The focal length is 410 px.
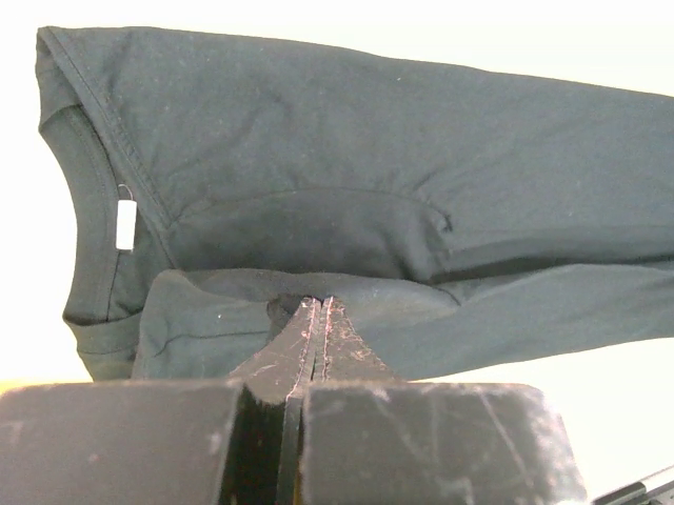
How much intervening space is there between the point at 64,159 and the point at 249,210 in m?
0.117

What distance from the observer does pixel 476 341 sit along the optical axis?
1.282ft

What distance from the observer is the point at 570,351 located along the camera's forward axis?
440 mm

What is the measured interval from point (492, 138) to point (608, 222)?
167 mm

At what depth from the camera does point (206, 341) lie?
11.30 inches

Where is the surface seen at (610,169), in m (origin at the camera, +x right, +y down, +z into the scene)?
(0.258, -0.085, 0.389)

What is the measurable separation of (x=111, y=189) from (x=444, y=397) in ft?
0.940

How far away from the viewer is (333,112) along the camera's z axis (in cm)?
29.8

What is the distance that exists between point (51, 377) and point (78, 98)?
19.0 centimetres

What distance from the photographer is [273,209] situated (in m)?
0.303

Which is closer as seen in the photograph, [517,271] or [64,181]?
[64,181]

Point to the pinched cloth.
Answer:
[317, 285]

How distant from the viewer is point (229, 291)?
0.274m

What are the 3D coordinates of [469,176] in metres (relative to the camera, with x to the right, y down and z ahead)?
(0.109, -0.069, 0.346)

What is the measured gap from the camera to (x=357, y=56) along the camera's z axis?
288mm

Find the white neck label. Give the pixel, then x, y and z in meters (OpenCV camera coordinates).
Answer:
(124, 223), at (-0.142, -0.023, 0.271)

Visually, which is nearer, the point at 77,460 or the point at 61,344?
the point at 77,460

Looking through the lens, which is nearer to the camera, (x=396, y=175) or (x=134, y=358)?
(x=134, y=358)

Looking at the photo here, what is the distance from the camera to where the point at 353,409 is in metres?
0.032
